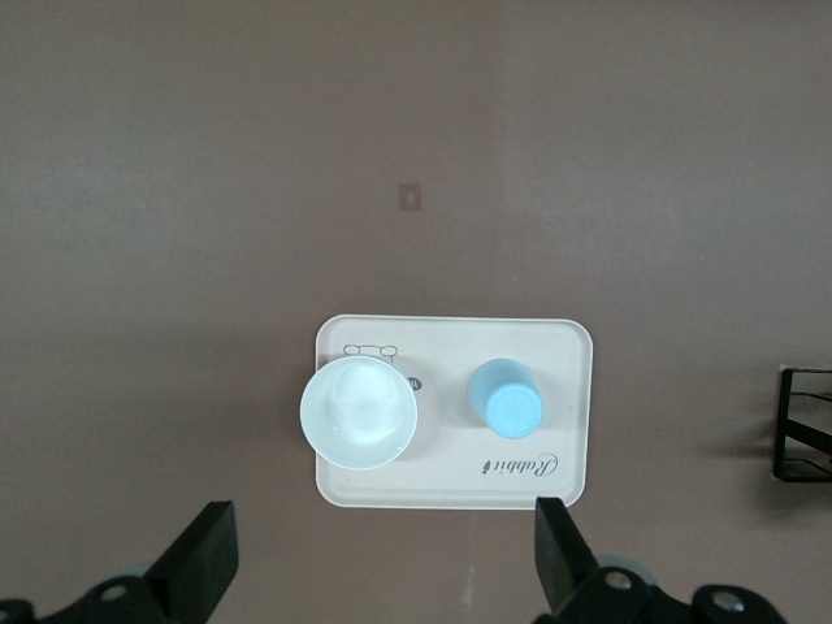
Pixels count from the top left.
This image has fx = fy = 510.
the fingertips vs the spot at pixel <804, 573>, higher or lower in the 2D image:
Higher
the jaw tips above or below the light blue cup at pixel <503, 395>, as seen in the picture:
Below
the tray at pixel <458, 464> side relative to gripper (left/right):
Right
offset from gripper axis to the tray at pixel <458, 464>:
Right 0.05 metres and down 0.14 metres
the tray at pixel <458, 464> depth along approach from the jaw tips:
0.40 metres
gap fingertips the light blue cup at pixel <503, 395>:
0.33 metres
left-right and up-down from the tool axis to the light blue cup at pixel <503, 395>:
Right 0.09 metres and down 0.04 metres
